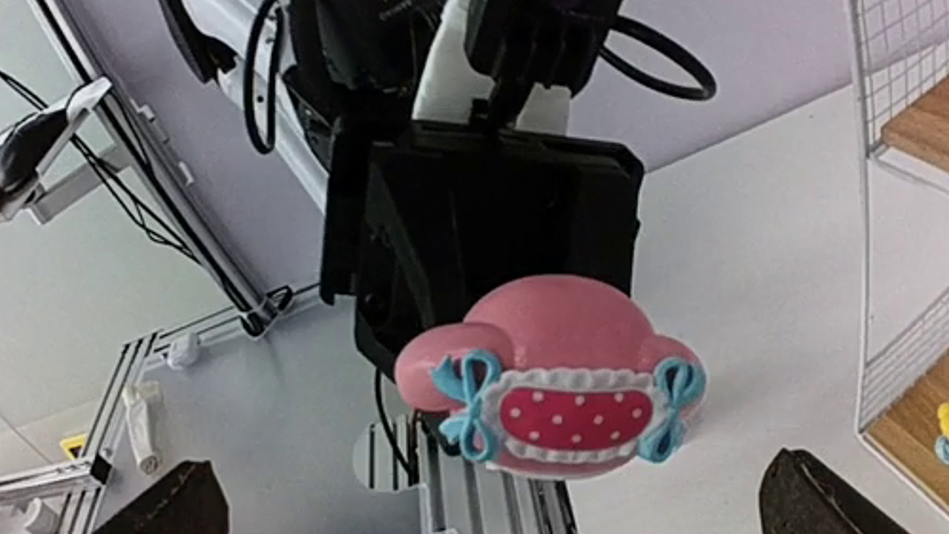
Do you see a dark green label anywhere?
nope

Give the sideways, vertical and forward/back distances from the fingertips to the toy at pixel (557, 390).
right 1.1 cm; up 1.2 cm; forward 1.4 cm

